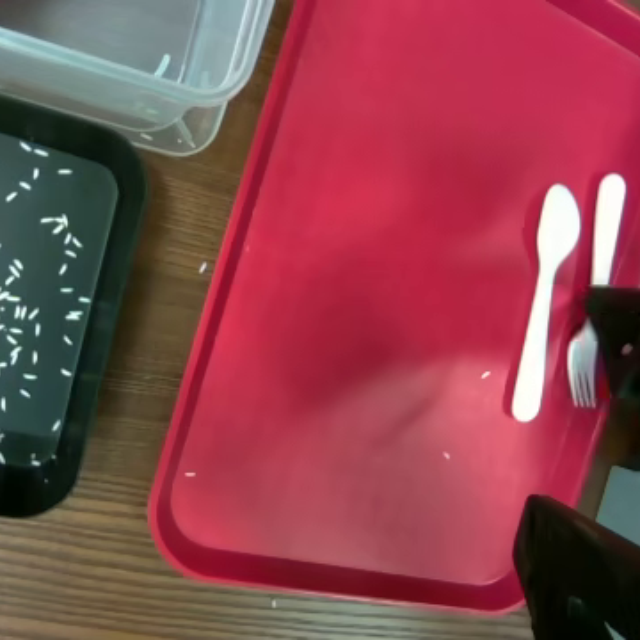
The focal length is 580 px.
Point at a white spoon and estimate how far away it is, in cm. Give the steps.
Location: (557, 233)
Endpoints: (520, 419), (567, 189)
Size in pixels = sqrt((567 - 520)^2 + (419 - 189)^2) = 235 px
Actual size ≈ 15.5 cm
Distance = focal length * actual size / size in pixels = 580 * 15.5 / 235 = 38.3 cm
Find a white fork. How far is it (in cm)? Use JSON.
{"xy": [614, 187], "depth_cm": 38.5}
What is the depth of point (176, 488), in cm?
33.0
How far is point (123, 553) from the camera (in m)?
0.328
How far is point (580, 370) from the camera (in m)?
0.398
